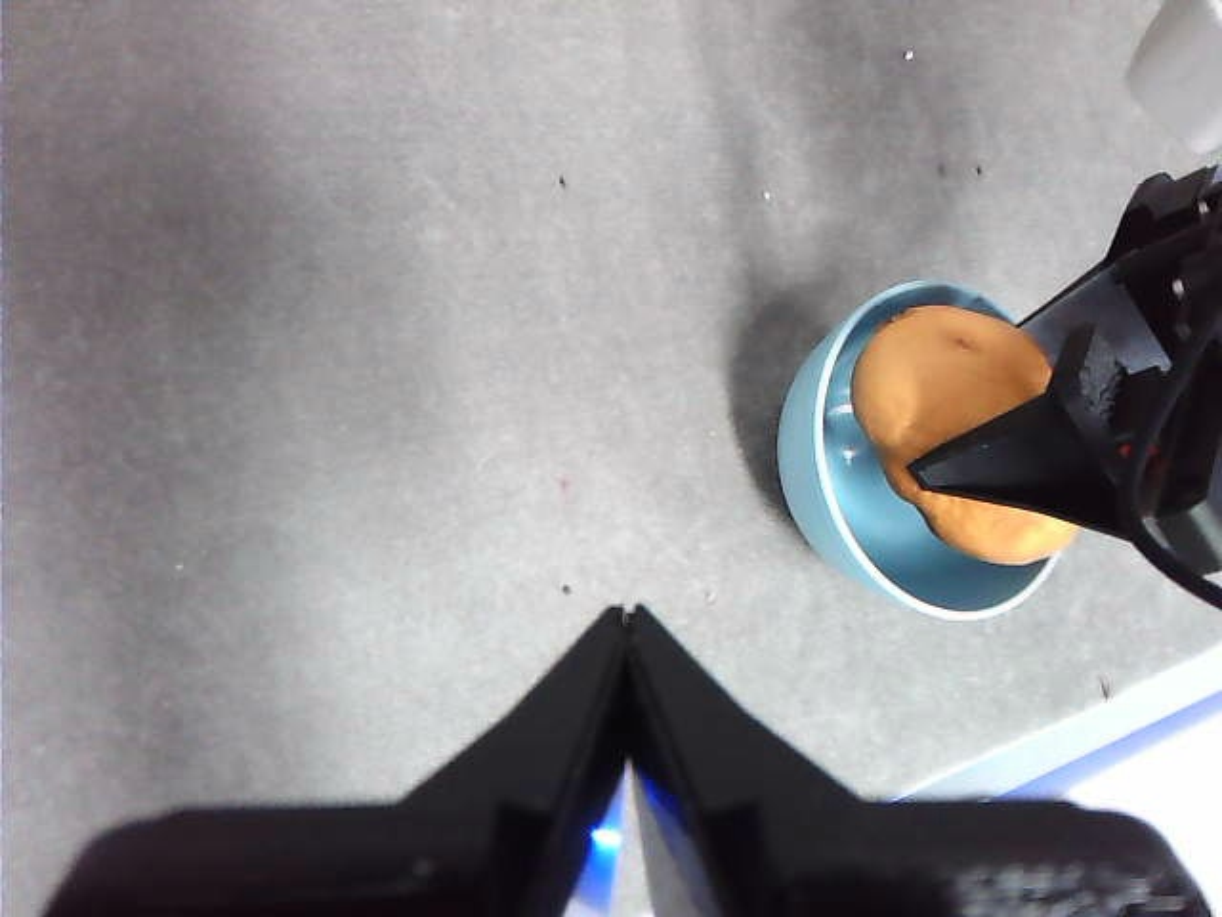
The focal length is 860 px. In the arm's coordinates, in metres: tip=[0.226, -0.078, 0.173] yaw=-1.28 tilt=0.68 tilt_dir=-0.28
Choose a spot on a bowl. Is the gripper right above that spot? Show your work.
Bowl: pixel (821, 461)
Spot straight below the gripper: (417, 654)
Gap right in the image ≈ 0.119 m
Gap up in the image ≈ 0.060 m
Image right, in the arm's axes = (cos(yaw), sin(yaw)) = (cos(-1.28), sin(-1.28)) = (0.287, -0.958)
Image up, in the arm's axes = (-sin(yaw), cos(yaw)) = (0.958, 0.287)
Move = gap right × image right + gap up × image up = 0.119 × (0.287, -0.958) + 0.060 × (0.958, 0.287) = (0.092, -0.097) m
New position = tip + move = (0.226, -0.078) + (0.092, -0.097) = (0.318, -0.175) m
Length of the move = √(0.092² + (-0.097)²) = 0.134 m
Lined up (within 0.02 m)? 0.134 ≥ 0.02, so no
